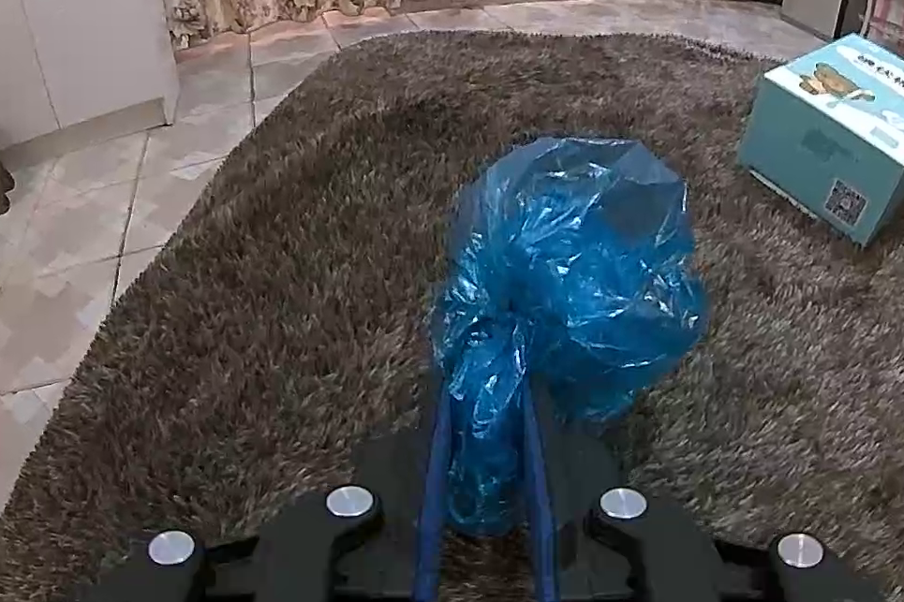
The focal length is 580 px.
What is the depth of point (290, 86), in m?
1.568
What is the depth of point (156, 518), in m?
0.111
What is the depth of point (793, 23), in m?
2.294
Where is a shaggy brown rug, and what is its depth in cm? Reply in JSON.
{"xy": [268, 342], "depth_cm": 15.7}
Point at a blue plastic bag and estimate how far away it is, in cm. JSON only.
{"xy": [575, 286], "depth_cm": 11.4}
